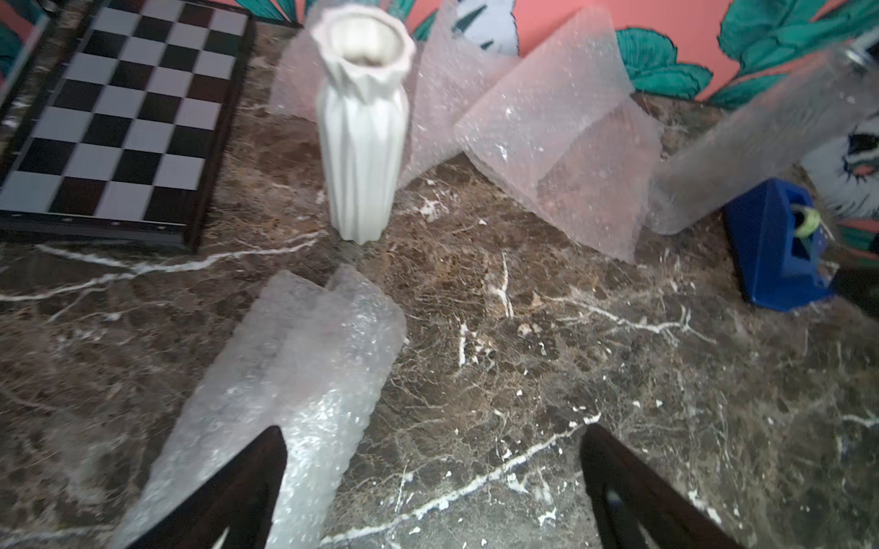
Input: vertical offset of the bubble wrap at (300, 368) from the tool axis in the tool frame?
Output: Down: 51 millimetres
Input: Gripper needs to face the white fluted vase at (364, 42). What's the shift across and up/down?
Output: Left: 39 millimetres, then up: 116 millimetres
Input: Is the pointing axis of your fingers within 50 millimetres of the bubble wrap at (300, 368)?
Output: Nope
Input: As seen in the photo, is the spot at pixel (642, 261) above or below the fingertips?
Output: Above
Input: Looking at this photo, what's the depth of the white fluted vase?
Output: Around 178 millimetres
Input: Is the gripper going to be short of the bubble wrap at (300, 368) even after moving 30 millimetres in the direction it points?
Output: Yep
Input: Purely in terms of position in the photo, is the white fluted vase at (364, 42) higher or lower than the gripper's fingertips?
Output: Higher
